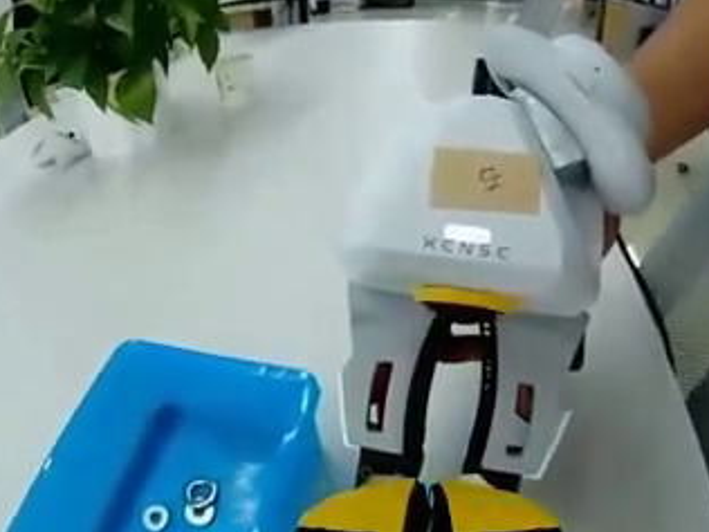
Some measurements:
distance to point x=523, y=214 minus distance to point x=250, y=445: -14.1 cm
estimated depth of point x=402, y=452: 16.4 cm
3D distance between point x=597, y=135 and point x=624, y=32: 493.4 cm
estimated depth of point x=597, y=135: 10.2 cm
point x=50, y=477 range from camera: 17.5 cm
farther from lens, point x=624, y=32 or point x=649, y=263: point x=624, y=32
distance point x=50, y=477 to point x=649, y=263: 42.2 cm
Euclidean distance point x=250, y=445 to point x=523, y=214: 20.3 cm
